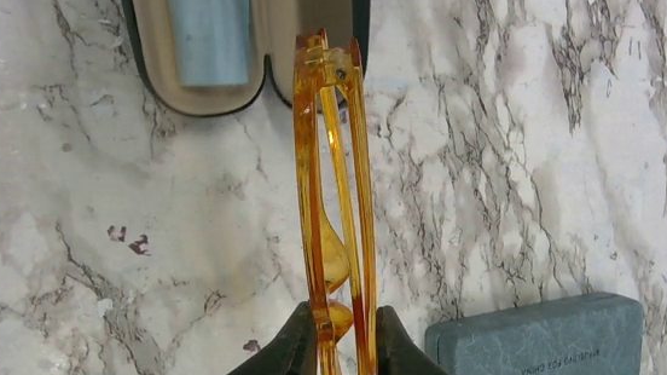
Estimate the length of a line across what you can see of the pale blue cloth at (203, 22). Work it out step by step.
Physical size ≈ 3.4 cm
Opposite edges: (173, 23), (249, 21)
Size in pixels = sqrt((249 - 173)^2 + (23 - 21)^2) = 76 px
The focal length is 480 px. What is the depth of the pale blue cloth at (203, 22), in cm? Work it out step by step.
Depth = focal length * physical size / size in pixels = 480 * 3.4 / 76 = 21.5 cm
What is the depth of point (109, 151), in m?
0.223
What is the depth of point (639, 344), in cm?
33.6
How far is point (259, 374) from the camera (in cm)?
8.9
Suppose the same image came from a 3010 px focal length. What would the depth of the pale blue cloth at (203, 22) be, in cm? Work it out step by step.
Depth = focal length * physical size / size in pixels = 3010 * 3.4 / 76 = 134.7 cm
